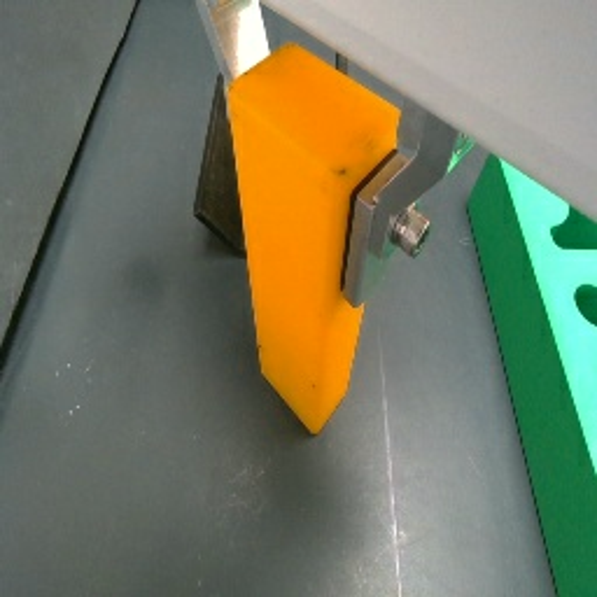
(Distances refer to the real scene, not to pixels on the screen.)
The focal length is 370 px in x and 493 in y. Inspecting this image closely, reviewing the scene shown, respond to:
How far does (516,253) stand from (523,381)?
6.1 centimetres

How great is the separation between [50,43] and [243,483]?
1.063 ft

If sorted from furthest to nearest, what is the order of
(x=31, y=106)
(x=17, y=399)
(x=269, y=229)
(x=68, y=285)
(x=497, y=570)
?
(x=31, y=106) → (x=68, y=285) → (x=17, y=399) → (x=497, y=570) → (x=269, y=229)

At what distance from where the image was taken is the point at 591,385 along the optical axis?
0.184 meters

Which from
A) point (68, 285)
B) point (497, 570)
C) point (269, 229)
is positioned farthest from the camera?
point (68, 285)

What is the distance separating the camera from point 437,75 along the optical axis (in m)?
0.065

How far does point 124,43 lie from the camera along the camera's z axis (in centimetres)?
38.8

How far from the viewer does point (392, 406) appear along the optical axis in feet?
0.756

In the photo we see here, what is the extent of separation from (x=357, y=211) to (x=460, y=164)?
0.252 m

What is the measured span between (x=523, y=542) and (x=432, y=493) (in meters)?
0.051

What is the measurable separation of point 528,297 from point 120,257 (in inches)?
11.03

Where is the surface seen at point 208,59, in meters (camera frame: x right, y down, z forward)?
(-0.087, -0.187, 0.377)

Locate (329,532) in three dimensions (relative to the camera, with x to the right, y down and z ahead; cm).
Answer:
(2.1, 9.8, 20.1)

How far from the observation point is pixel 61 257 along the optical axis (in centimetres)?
27.4

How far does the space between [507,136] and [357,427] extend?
18.3cm

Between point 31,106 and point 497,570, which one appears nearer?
point 497,570

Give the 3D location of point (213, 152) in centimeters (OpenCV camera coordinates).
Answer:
(-5.9, -8.2, 27.1)

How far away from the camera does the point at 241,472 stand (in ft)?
0.699

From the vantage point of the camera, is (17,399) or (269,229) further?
(17,399)

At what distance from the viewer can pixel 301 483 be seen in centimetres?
21.1

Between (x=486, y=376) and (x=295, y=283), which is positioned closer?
(x=295, y=283)

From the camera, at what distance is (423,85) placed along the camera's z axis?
68mm

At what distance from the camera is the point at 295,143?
0.384 feet
